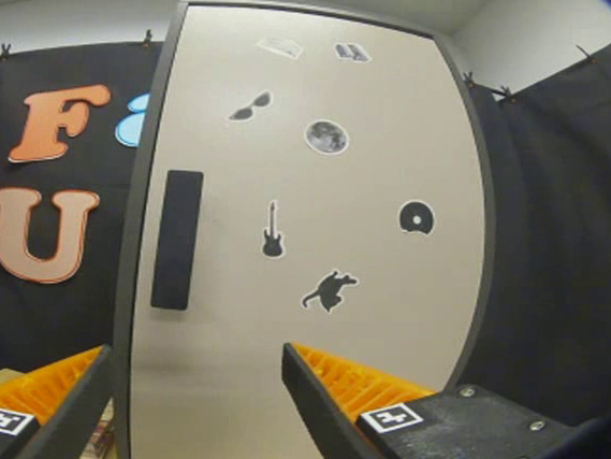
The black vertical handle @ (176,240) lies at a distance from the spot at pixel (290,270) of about 10.8 centimetres.
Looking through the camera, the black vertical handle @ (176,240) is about 27.5 centimetres away.
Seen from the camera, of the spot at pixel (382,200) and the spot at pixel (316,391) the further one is the spot at pixel (382,200).
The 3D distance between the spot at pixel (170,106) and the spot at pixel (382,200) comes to 24.6 centimetres.
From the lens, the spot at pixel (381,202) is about 34.7 centimetres away.
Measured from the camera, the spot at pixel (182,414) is 28.7 centimetres away.
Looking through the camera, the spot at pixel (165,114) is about 31.6 centimetres away.
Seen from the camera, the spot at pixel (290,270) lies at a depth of 31.6 centimetres.
